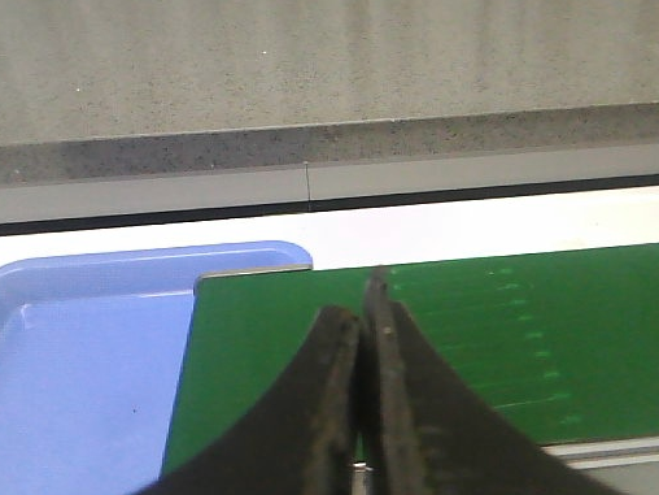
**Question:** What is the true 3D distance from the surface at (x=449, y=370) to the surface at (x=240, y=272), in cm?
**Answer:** Best guess: 36.1 centimetres.

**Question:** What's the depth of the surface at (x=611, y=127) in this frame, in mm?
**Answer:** About 576 millimetres from the camera.

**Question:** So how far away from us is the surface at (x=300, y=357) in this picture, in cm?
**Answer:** It's about 9.7 centimetres away.

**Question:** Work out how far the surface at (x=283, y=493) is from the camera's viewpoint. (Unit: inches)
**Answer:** Close to 2.6 inches.

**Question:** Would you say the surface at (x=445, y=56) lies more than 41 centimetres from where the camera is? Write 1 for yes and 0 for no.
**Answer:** 1

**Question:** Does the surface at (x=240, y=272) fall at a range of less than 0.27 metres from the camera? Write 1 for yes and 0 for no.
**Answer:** 0

